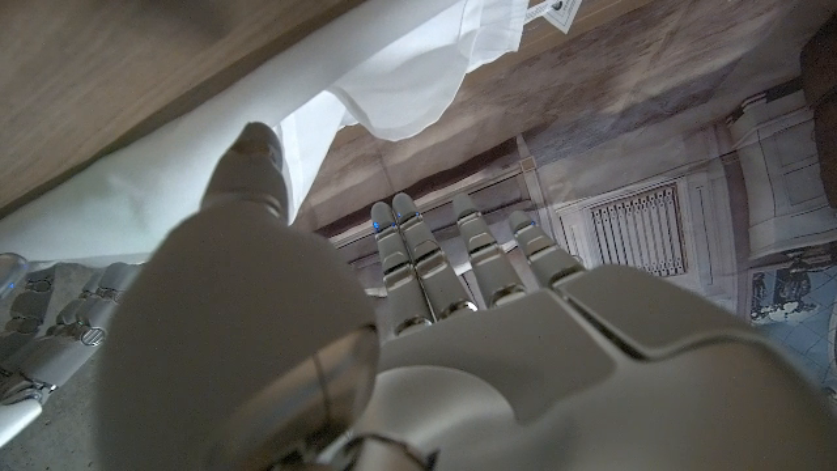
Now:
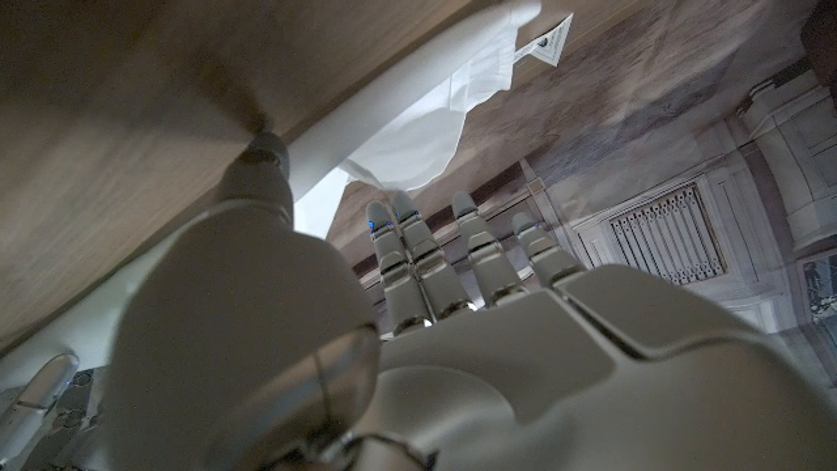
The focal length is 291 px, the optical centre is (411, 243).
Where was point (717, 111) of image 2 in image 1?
[709, 117]
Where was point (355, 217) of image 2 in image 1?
[345, 169]
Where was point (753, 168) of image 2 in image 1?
[730, 177]
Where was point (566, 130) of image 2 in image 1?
[566, 112]
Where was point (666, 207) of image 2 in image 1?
[645, 203]
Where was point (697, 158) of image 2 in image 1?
[682, 160]
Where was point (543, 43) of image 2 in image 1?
[557, 6]
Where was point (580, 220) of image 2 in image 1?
[563, 204]
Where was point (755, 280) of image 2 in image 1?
[709, 283]
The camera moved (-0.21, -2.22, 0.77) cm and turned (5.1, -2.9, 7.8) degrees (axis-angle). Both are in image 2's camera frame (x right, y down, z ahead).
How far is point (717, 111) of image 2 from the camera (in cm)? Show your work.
In image 1: (709, 117)
Lens distortion: small, but non-square pixels can throw off triangulation
Estimated depth ≈ 49.4 cm
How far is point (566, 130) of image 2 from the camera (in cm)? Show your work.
In image 1: (566, 112)
Lens distortion: small, but non-square pixels can throw off triangulation
Estimated depth ≈ 56.4 cm
